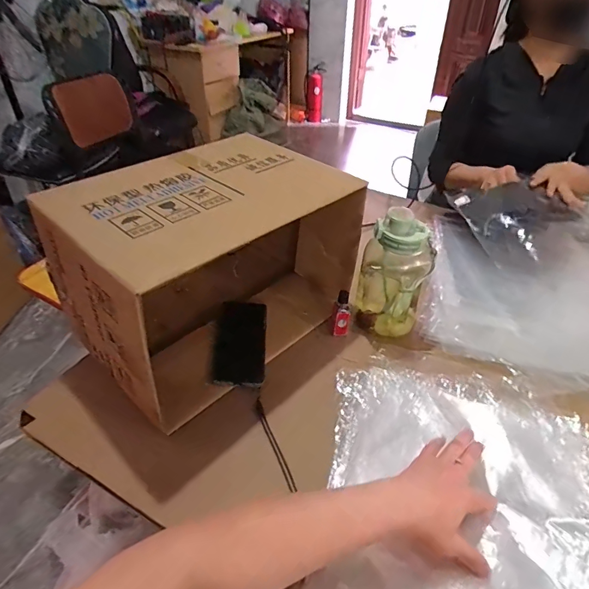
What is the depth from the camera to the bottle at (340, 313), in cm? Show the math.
Edge pixels: (344, 289), (340, 336)
Physical span parallel to the image plane ~ 7.9 cm
Span in the image = sqrt((344 - 340)**2 + (336 - 289)**2) = 47 px
Focal length ~ 420 px
Distance = focal length * physical span / span in the image = 420 * 7.9 / 47 = 70.6 cm
